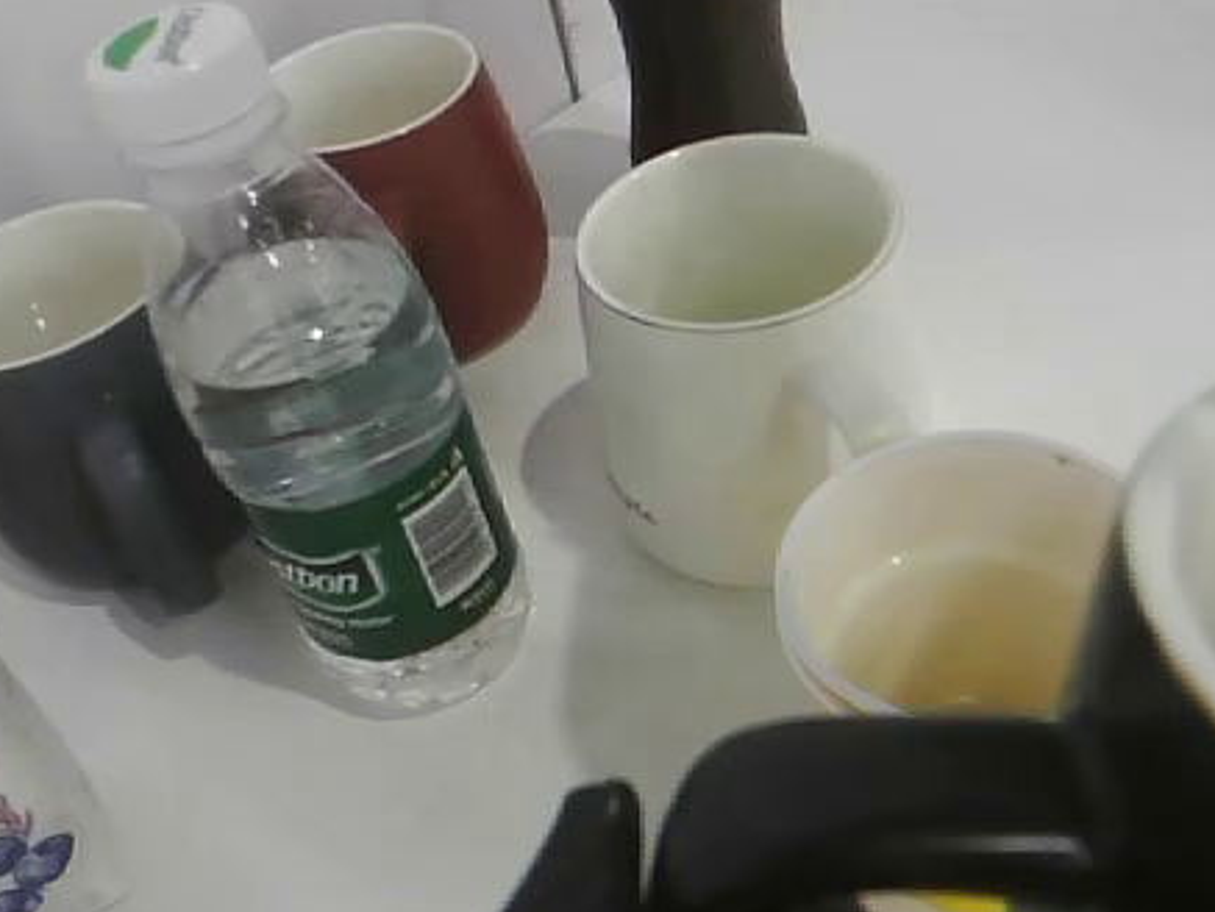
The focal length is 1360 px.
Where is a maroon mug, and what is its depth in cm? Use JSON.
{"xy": [426, 168], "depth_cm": 40.9}
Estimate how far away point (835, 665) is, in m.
0.236
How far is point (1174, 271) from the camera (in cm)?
42.3
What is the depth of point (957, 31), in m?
0.546
